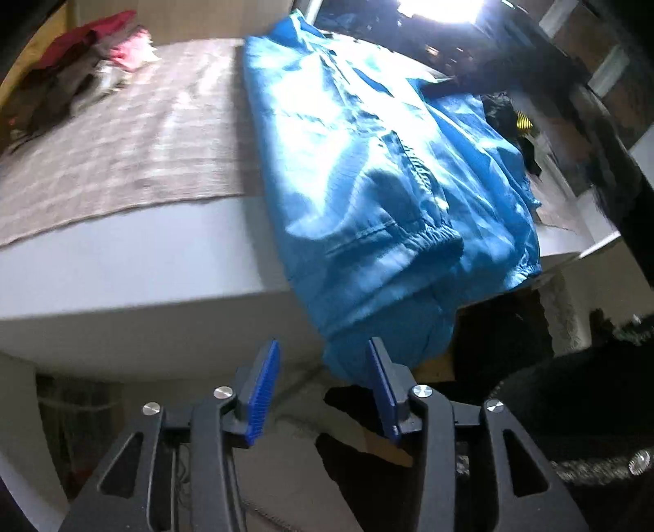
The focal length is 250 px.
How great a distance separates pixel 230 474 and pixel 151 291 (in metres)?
0.14

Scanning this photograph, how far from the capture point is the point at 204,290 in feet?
0.50

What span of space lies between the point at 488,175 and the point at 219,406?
0.37 meters

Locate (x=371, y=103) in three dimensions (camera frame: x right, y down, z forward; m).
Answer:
(0.061, -0.225, 0.272)

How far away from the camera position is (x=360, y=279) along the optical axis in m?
0.15

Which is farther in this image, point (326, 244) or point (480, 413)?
point (326, 244)

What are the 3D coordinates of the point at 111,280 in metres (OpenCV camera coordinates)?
(-0.152, 0.005, 0.131)

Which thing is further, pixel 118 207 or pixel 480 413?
pixel 118 207

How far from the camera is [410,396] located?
0.07 metres

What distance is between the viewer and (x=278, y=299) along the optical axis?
183mm

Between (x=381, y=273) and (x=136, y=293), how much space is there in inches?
6.40

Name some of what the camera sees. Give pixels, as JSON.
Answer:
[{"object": "plaid bedspread", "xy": [135, 135]}, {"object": "shiny blue garment", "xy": [368, 164]}]

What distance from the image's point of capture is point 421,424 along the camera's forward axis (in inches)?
2.40

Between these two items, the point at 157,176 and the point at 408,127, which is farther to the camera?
the point at 408,127

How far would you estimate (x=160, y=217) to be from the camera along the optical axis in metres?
0.16

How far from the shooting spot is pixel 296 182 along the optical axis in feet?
0.53

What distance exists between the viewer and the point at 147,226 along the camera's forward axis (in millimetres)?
155

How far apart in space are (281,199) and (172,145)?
143mm
